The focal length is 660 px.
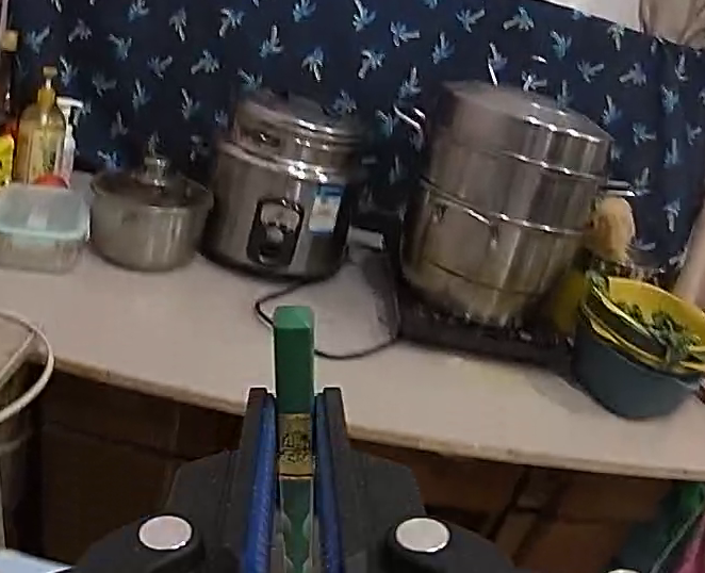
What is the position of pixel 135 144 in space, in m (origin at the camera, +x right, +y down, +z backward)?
(-0.425, -0.278, -1.219)

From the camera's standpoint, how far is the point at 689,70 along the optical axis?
113.1 centimetres

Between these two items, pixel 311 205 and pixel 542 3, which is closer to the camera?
pixel 311 205

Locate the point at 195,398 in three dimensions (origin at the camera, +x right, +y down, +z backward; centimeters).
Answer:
(-17.2, 12.6, -70.5)

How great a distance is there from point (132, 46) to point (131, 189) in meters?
0.389

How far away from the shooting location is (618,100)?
1175mm

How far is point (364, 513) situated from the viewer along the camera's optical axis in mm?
86

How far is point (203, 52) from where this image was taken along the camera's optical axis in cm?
112.5

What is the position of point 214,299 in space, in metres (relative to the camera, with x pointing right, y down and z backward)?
(-0.194, 0.020, -0.910)

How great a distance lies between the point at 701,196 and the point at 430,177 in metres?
0.618

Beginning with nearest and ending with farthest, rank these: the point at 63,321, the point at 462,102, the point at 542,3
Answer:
1. the point at 63,321
2. the point at 462,102
3. the point at 542,3

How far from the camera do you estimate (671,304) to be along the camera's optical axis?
0.972 metres

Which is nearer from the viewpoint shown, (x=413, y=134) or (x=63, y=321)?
(x=63, y=321)

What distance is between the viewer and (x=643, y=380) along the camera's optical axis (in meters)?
0.853

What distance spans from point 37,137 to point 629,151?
108.5 centimetres

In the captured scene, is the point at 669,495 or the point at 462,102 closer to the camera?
the point at 462,102

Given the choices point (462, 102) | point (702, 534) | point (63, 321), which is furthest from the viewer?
point (702, 534)

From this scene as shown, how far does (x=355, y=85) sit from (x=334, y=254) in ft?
1.081

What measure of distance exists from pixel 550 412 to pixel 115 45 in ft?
3.235

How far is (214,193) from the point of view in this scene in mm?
984

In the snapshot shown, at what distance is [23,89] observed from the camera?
3.353 feet

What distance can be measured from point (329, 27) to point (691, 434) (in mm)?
914

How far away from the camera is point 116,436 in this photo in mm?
863
